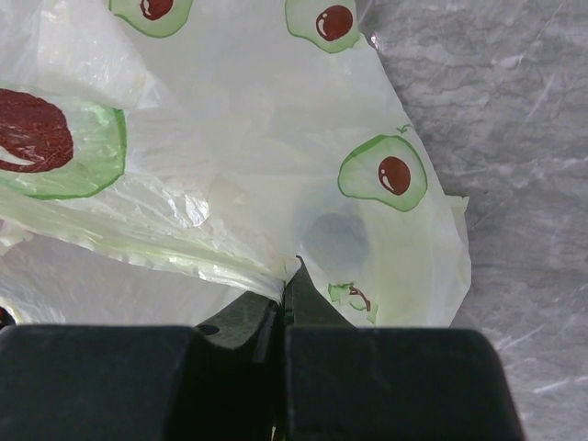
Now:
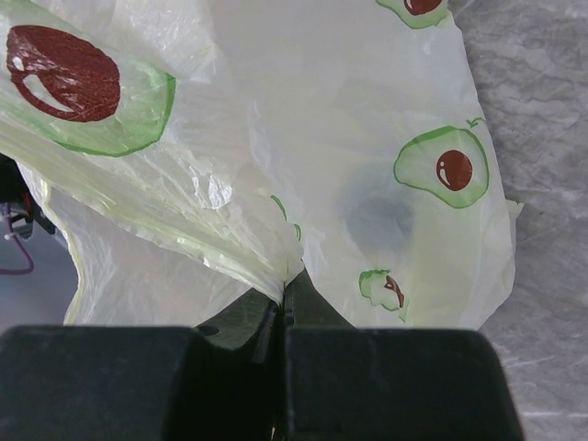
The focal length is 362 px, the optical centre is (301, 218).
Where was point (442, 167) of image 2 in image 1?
[384, 174]
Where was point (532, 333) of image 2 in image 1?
[515, 309]
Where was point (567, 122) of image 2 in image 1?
[481, 103]
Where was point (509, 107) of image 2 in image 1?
[426, 102]
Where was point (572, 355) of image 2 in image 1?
[559, 319]
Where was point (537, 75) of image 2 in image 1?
[441, 68]
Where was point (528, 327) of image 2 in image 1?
[510, 304]
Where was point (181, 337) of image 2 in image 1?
on the gripper
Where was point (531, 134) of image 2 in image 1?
[453, 122]
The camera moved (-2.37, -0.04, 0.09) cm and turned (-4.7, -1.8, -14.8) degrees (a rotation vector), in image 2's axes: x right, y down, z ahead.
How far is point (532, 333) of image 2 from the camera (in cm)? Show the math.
Same point in image 1: (515, 309)
Lens distortion: small
With the camera's turn undone = (515, 309) rotated by (4.7, 1.8, 14.8) degrees = (499, 332)
Shift in x = 499 − 532 = -33 px
Pixels from centre = 499 − 301 = 198 px
Depth = (focal length × move right − pixels from centre × move ahead) / shift = (362 × (-2.37) − 198 × 0.09) / (-33) = (-857.94 − 17.82) / (-33) = -875.76 / (-33) = 26.5 cm
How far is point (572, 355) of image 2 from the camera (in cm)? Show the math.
Same point in image 1: (559, 319)
Lens distortion: small
With the camera's turn undone = (559, 319) rotated by (4.7, 1.8, 14.8) degrees = (538, 353)
Shift in x = 538 − 572 = -34 px
Pixels from centre = 538 − 301 = 237 px
Depth = (focal length × move right − pixels from centre × move ahead) / shift = (362 × (-2.37) − 237 × 0.09) / (-34) = (-857.94 − 21.33) / (-34) = -879.27 / (-34) = 25.9 cm
